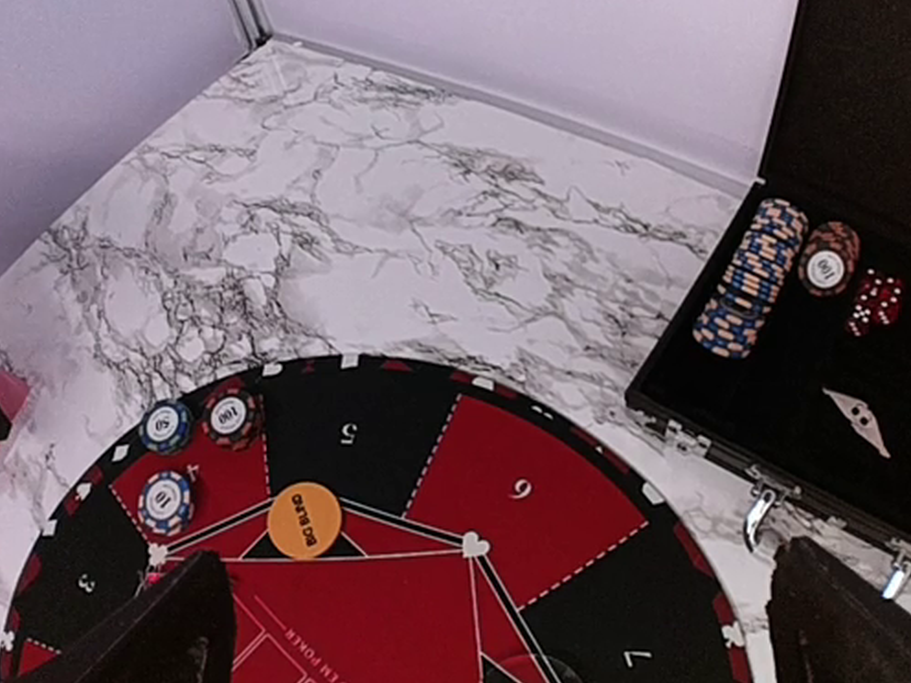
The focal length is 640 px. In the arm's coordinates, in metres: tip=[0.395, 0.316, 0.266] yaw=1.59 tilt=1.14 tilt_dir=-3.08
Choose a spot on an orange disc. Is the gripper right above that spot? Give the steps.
Orange disc: pixel (305, 513)
Going straight down, the gripper lands at: (546, 671)
Error right in the picture: about -0.141 m
Error up in the picture: about 0.093 m
Picture right, in the arm's axes = (cos(yaw), sin(yaw)) = (cos(1.59), sin(1.59)) = (-0.019, 1.000)
Picture up, in the arm's axes = (-sin(yaw), cos(yaw)) = (-1.000, -0.019)
Move = error right * picture right + error up * picture up = -0.141 * (-0.019, 1.000) + 0.093 * (-1.000, -0.019) = (-0.090, -0.143) m
Target = tip + move = (0.395, 0.316) + (-0.090, -0.143) = (0.305, 0.173) m
Length of the move = sqrt((-0.090)^2 + (-0.143)^2) = 0.169 m
Lined up (within 0.02 m)? 0.169 >= 0.02, so no
